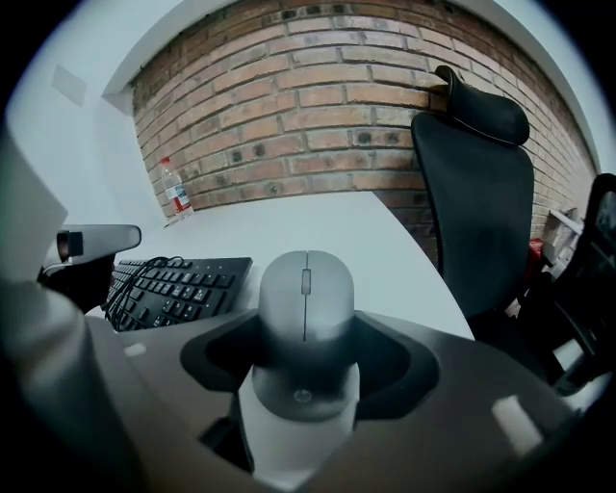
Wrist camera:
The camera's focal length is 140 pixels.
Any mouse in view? yes
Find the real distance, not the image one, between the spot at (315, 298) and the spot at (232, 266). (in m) 0.111 m
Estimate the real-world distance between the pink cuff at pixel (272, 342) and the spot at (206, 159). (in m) can't see any pink cuff
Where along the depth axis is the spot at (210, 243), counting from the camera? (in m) 0.259 m
